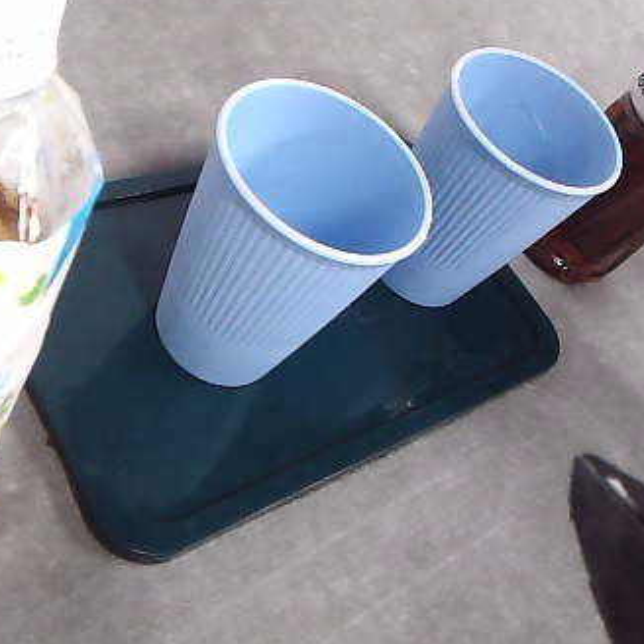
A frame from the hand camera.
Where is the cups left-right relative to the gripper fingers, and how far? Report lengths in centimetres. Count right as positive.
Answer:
0.4
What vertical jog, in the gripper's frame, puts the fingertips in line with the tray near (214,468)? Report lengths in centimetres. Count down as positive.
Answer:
12.2
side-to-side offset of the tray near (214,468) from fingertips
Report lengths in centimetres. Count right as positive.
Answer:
-2.2
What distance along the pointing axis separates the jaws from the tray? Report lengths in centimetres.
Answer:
19.3
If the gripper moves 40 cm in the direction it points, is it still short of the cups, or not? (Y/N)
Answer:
N
